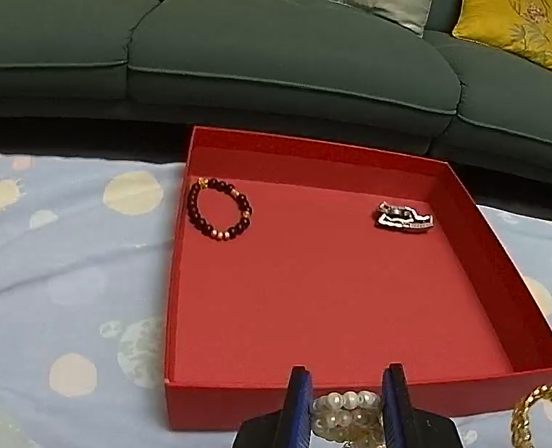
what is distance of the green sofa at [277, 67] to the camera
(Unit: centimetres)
Roughly 83.8 centimetres

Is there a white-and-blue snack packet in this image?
No

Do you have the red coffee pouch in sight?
No

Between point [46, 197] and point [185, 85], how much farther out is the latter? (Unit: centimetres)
Roughly 49.9 centimetres

